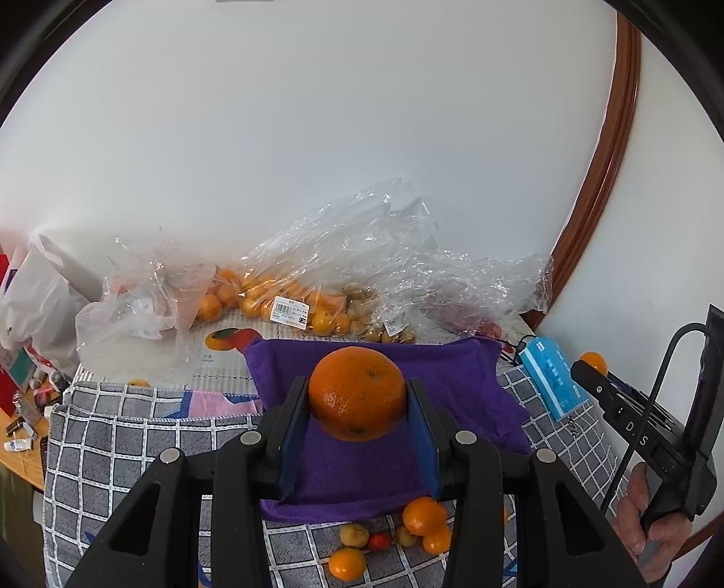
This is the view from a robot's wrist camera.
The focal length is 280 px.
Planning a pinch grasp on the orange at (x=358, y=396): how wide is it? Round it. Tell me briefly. Around 4 centimeters across.
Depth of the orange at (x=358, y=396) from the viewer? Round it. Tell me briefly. 10 centimeters.
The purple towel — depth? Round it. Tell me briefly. Maybe 25 centimeters.
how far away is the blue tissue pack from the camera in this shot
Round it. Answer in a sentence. That's 41 centimeters.
